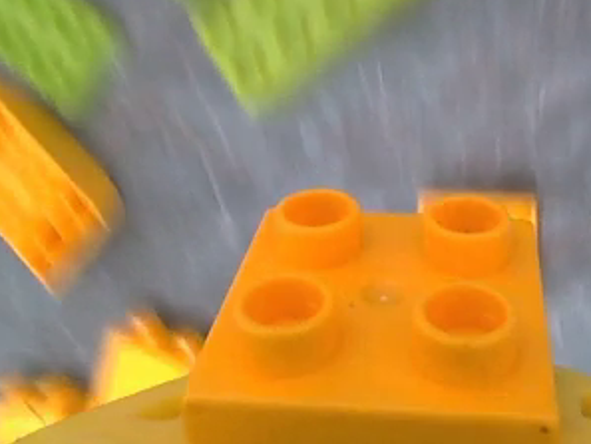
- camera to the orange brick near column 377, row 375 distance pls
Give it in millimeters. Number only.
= 67
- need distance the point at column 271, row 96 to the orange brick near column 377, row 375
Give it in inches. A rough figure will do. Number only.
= 6
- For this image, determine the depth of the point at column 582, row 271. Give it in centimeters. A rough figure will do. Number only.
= 21
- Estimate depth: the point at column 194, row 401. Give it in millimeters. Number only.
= 66
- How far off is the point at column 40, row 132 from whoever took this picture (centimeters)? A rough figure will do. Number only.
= 26
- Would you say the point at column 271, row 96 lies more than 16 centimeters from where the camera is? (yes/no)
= Yes
